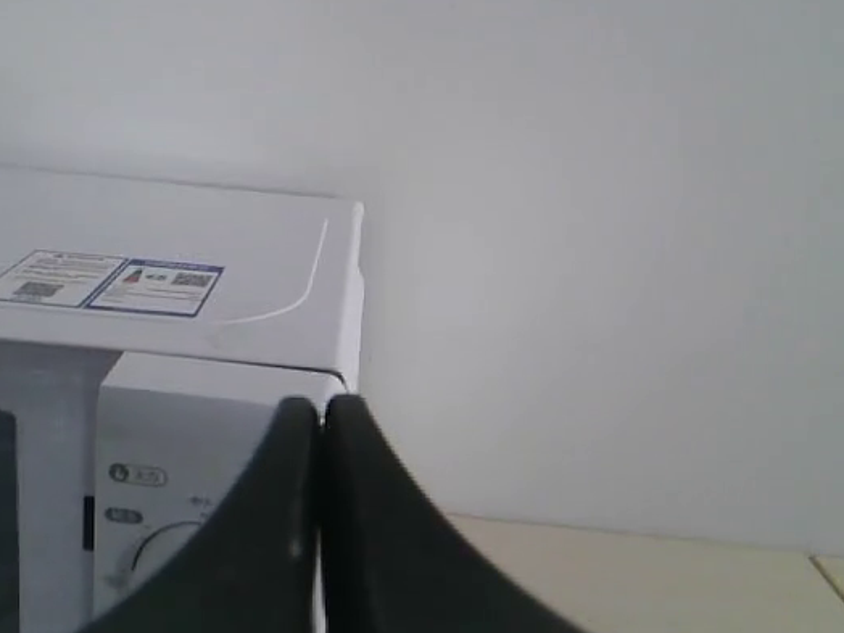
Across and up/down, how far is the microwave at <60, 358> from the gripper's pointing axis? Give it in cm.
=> 9cm left, then 7cm down.
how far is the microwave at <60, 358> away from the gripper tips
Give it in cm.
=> 19cm.
